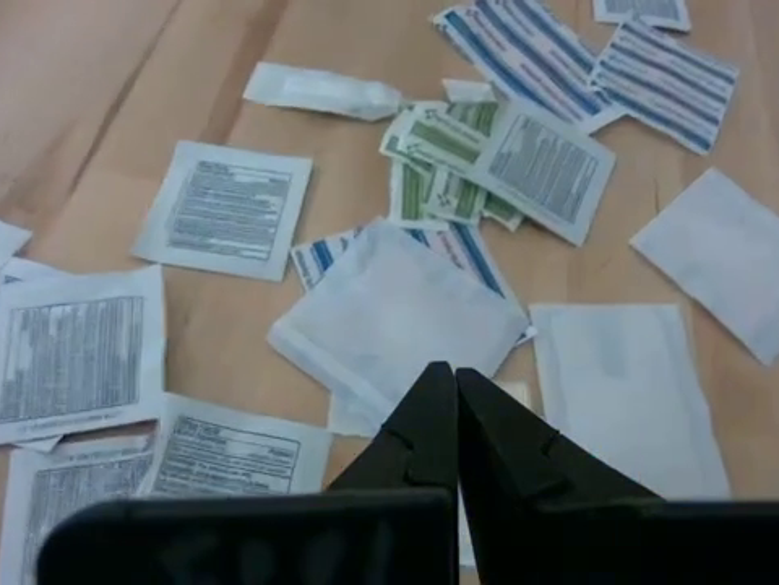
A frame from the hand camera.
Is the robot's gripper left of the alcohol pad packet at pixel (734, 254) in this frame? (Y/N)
Y.
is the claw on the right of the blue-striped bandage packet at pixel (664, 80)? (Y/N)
N.
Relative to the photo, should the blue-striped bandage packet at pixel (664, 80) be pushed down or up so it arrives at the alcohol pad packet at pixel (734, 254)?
Down.
